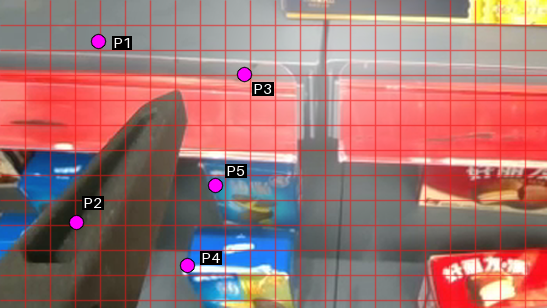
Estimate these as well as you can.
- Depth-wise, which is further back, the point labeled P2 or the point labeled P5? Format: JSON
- {"answer": "point labeled P5"}
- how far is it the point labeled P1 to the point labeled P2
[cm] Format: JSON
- {"answer_cm": 18.9}
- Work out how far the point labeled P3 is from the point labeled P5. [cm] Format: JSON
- {"answer_cm": 33.5}
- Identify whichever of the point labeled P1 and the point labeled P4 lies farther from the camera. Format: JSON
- {"answer": "point labeled P4"}
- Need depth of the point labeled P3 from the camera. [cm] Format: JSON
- {"answer_cm": 24.0}
